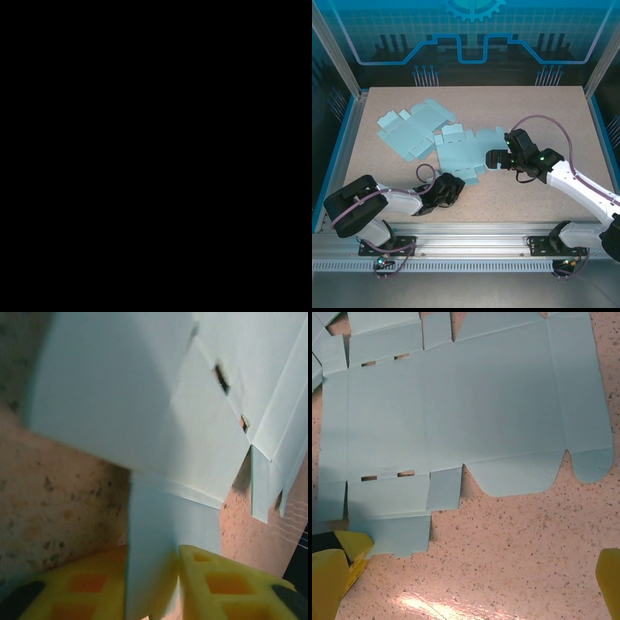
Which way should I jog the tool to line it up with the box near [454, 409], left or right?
Left
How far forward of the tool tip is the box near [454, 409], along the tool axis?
20.8 centimetres
